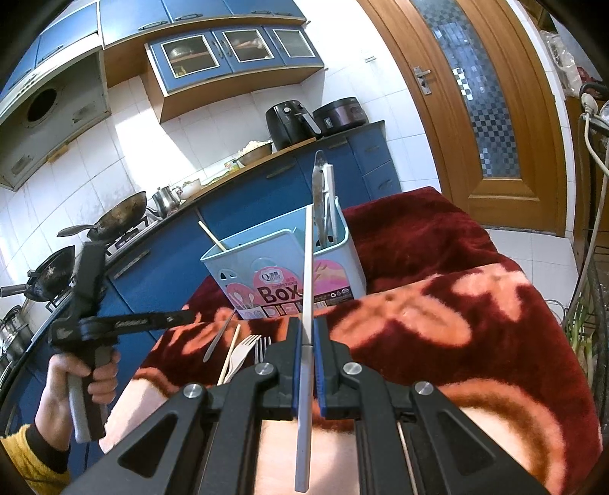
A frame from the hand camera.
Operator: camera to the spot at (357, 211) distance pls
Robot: 503 millimeters.
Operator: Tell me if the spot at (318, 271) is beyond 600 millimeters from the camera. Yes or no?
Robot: No.
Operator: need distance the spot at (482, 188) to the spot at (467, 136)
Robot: 323 millimeters.
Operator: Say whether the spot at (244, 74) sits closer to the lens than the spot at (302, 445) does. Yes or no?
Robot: No.
